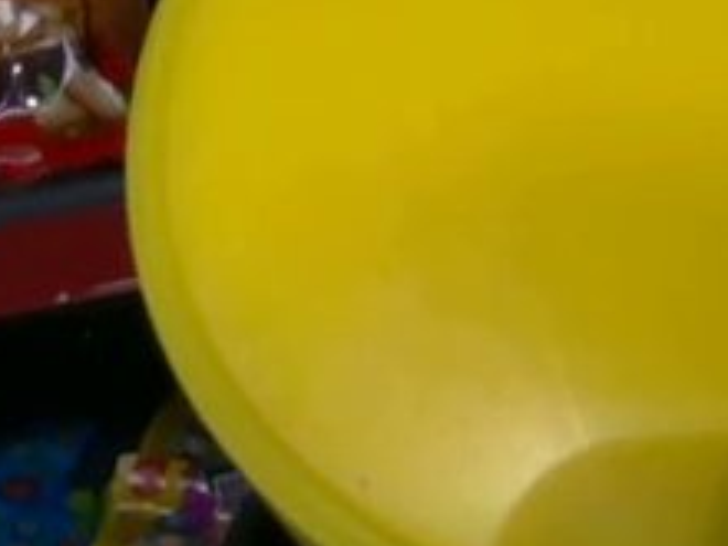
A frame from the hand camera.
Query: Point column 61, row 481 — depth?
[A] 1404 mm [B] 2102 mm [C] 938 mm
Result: C
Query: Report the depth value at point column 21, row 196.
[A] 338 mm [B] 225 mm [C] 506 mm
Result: C
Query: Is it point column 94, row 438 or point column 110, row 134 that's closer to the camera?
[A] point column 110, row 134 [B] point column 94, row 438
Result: A
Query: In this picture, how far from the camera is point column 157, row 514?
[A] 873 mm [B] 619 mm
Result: A
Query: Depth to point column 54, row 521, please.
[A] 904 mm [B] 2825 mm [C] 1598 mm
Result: A
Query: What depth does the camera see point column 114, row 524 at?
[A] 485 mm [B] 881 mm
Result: B
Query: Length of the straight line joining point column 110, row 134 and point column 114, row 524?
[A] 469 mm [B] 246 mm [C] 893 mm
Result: A
